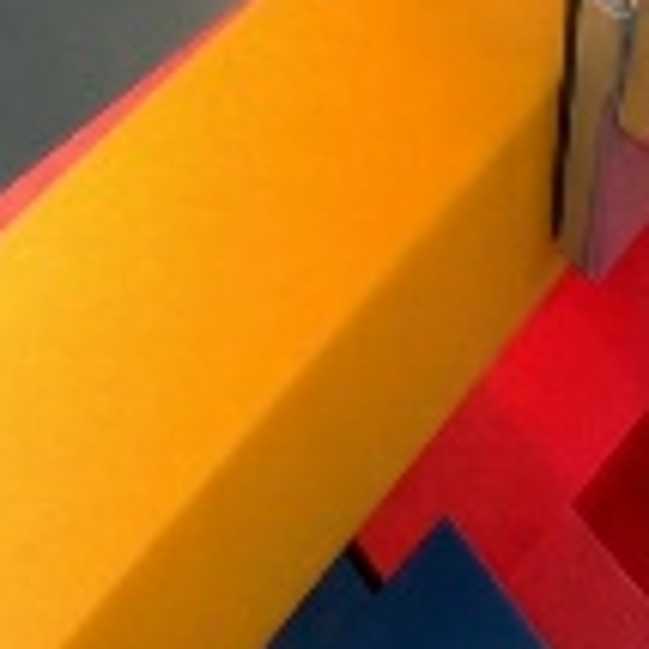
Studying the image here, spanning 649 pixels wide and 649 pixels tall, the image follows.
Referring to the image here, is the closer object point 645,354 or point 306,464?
point 306,464

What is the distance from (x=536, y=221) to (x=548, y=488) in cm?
8.7

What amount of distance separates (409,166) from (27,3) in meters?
0.267

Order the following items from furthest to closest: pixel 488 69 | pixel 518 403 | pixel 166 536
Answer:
pixel 518 403 → pixel 488 69 → pixel 166 536

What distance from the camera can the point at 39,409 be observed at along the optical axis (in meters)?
0.102

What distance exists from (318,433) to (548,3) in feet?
0.169

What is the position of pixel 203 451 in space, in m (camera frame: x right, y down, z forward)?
(-0.012, 0.010, 0.098)

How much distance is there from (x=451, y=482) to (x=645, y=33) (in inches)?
4.59

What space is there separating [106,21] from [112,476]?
26.1cm

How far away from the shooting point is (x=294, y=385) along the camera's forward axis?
0.101 metres

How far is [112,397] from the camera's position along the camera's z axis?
4.00 inches

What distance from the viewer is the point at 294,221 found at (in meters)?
0.109

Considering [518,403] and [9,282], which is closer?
[9,282]

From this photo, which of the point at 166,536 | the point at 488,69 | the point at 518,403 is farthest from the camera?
the point at 518,403

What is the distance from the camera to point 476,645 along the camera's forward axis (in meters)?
0.124

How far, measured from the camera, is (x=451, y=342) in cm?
12.4

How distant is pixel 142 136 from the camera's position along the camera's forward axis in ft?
0.381

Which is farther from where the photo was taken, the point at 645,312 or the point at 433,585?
the point at 645,312

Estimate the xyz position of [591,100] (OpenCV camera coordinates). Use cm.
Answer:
(3.2, -2.0, 11.0)

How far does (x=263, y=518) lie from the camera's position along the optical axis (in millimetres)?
108

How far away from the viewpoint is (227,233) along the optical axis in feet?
0.358

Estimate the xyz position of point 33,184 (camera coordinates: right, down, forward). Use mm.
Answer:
(-69, -25, 239)

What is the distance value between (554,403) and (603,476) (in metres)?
0.017
